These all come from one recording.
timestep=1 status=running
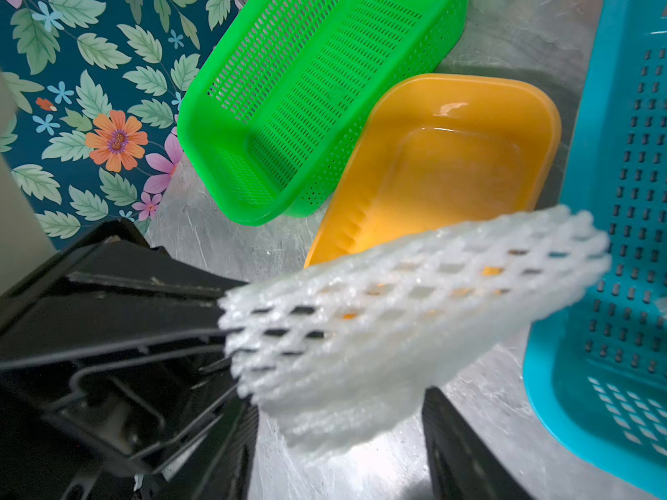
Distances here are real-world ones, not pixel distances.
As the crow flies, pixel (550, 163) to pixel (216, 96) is 0.415 metres.
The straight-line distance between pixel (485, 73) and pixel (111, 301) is 0.385 metres.
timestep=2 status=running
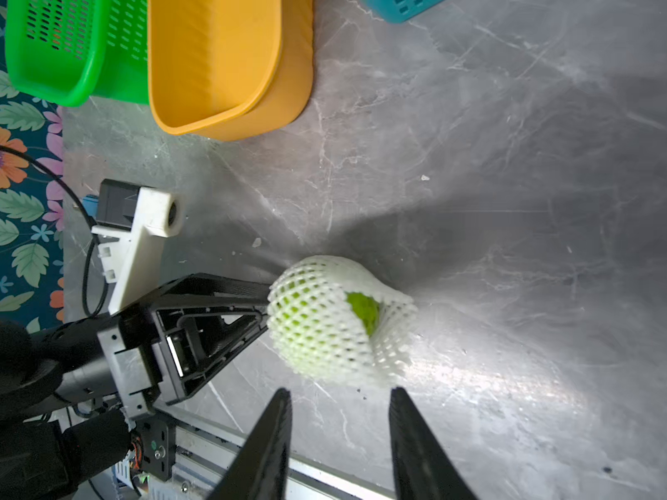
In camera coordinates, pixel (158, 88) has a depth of 0.269 metres.
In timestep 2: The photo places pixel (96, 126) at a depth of 0.459 metres.
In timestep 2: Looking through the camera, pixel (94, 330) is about 0.199 metres away.
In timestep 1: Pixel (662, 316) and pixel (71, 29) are 0.780 metres apart.
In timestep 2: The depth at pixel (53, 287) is 0.573 metres.
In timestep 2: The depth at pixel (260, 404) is 0.294 metres.
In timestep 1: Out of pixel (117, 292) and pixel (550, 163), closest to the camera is pixel (117, 292).
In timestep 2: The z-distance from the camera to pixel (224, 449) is 0.318 metres.
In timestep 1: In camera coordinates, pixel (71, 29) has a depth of 0.427 metres.
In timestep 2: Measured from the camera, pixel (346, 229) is 0.245 metres away.
